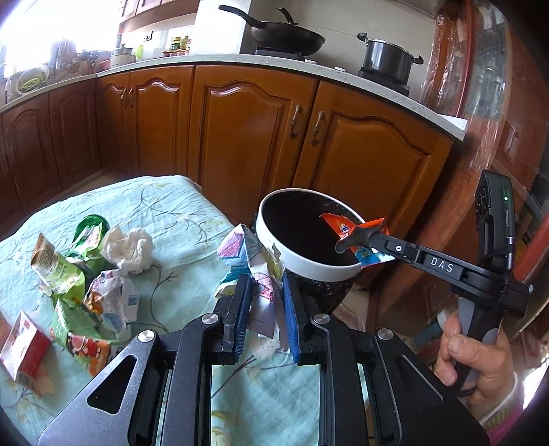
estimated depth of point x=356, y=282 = 0.843 m
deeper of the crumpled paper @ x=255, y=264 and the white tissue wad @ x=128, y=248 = the white tissue wad
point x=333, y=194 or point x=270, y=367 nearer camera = point x=270, y=367
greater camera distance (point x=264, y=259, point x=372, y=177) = point x=372, y=177
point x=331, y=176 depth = 0.649 m
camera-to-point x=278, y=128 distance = 0.627 m
